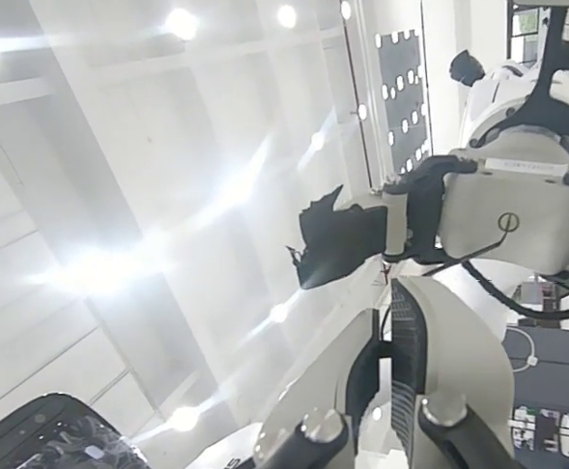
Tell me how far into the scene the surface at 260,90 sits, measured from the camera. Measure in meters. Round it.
6.41 meters.

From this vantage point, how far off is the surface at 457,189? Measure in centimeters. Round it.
17 centimeters.

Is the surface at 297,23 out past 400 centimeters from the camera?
Yes.

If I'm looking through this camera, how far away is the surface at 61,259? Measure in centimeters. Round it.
469 centimeters.

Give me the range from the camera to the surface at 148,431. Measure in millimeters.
4874 millimeters.

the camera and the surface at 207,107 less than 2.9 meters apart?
No.

